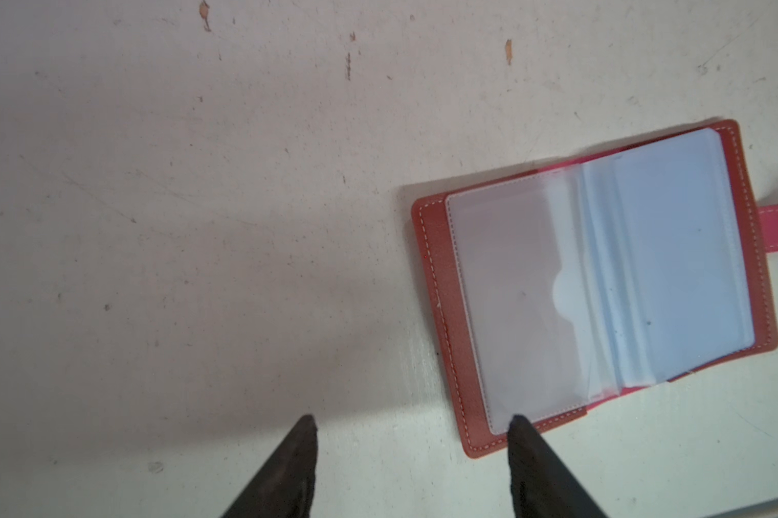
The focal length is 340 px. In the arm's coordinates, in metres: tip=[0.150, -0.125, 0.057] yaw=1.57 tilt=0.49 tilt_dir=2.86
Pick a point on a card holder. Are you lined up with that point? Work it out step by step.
Card holder: at (594, 282)
Going straight down, the gripper lands at: (392, 374)
Gap right in the picture: about 0.087 m
Gap up in the picture: about 0.035 m
Picture right, in the arm's axes = (cos(yaw), sin(yaw)) = (cos(1.57), sin(1.57)) = (0.001, 1.000)
Picture up, in the arm's axes = (-sin(yaw), cos(yaw)) = (-1.000, 0.001)
Move = gap right * picture right + gap up * picture up = 0.087 * (0.001, 1.000) + 0.035 * (-1.000, 0.001) = (-0.035, 0.087) m
Goal = tip + move = (0.150, -0.125) + (-0.035, 0.087) = (0.115, -0.038) m
Distance to move = sqrt((-0.035)^2 + 0.087^2) = 0.094 m
Lined up (within 0.02 m)? 0.094 >= 0.02, so no
